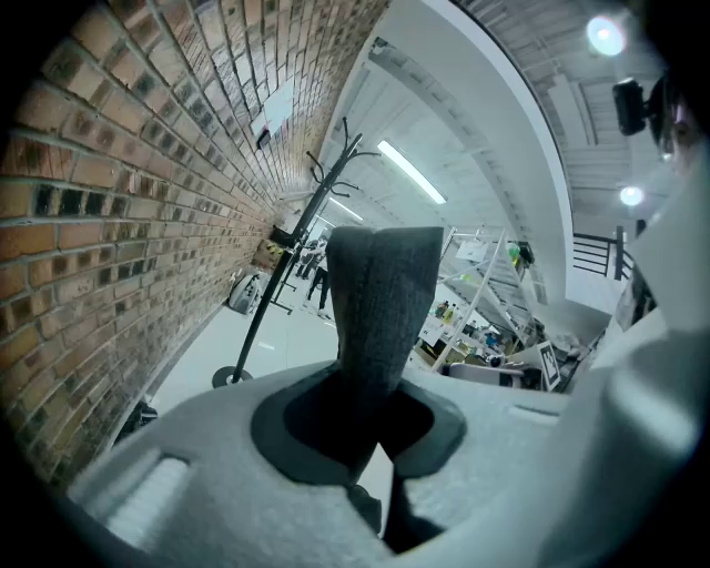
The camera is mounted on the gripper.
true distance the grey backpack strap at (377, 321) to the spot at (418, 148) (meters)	2.6
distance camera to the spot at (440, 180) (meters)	2.1
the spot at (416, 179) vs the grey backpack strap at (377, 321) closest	grey backpack strap at (377, 321)
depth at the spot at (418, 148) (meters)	1.8
